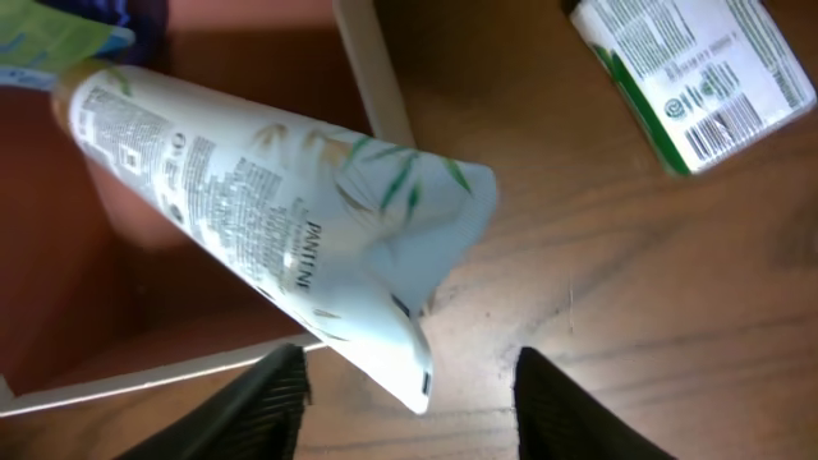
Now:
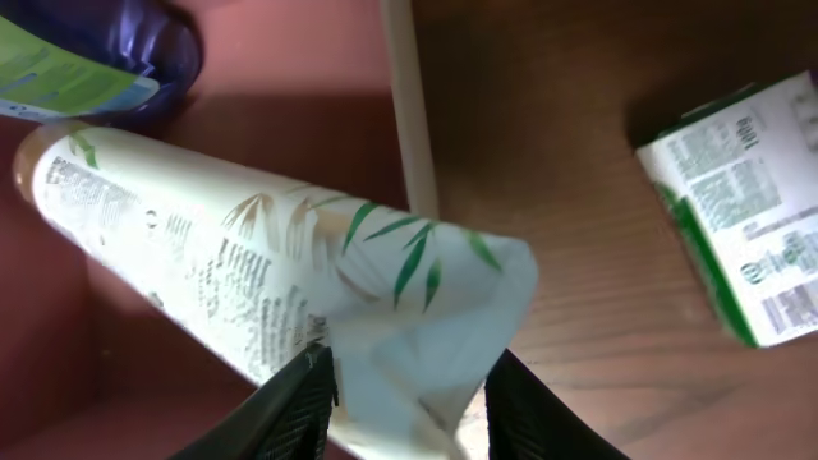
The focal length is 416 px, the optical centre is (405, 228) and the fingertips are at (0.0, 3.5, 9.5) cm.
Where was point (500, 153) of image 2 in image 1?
[450, 48]
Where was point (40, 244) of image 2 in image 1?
[64, 177]
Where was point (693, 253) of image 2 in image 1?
[631, 105]
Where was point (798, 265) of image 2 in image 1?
[712, 93]
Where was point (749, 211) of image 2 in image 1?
[668, 52]
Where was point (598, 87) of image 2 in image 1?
out of view
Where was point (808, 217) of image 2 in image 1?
[717, 49]
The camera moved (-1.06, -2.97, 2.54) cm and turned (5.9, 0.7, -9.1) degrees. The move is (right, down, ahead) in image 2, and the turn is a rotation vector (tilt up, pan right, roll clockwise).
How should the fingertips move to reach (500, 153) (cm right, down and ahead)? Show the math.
Same point in image 1: (450, 48)
Lens distortion: small
Without the rotation = (450, 48) rotated by (-5.9, -0.7, 9.1) degrees = (467, 105)
Shift in y = 105 - 153 = -48 px
Pixels from centre = 105 - 228 = -123 px
Depth = (focal length * move down - pixels from centre * move ahead) / shift = (416 * (-2.97) - (-123) * 2.54) / (-48) = (-1235.52 - (-312.42)) / (-48) = -923.1 / (-48) = 19.2 cm
Right of the camera = (x - centre x) * depth / focal length = (500 - 405) * 19.2 / 416 = 4.4 cm
Down from the camera = (y - centre y) * depth / focal length = (153 - 228) * 19.2 / 416 = -3.5 cm
Offset = (right, down, depth) - fingertips = (4.4, -3.5, 19.2) - (0.0, 3.5, 9.5) = (4.4, -7.0, 9.7) cm
If I closed now, would that point be between the fingertips? no
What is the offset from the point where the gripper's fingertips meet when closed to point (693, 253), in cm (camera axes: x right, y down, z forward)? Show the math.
Same point in image 1: (631, 105)
Lens distortion: small
Without the rotation = (631, 105) rotated by (-5.9, -0.7, 9.1) degrees = (633, 186)
Shift in y = 186 - 253 = -67 px
Pixels from centre = 186 - 228 = -42 px
Depth = (focal length * move down - pixels from centre * move ahead) / shift = (416 * (-2.97) - (-42) * 2.54) / (-67) = (-1235.52 - (-106.68)) / (-67) = -1128.84 / (-67) = 16.8 cm
Right of the camera = (x - centre x) * depth / focal length = (693 - 405) * 16.8 / 416 = 11.6 cm
Down from the camera = (y - centre y) * depth / focal length = (253 - 228) * 16.8 / 416 = 1.0 cm
Offset = (right, down, depth) - fingertips = (11.6, 1.0, 16.8) - (0.0, 3.5, 9.5) = (11.6, -2.5, 7.3) cm
If I closed now, would that point be between the fingertips? no
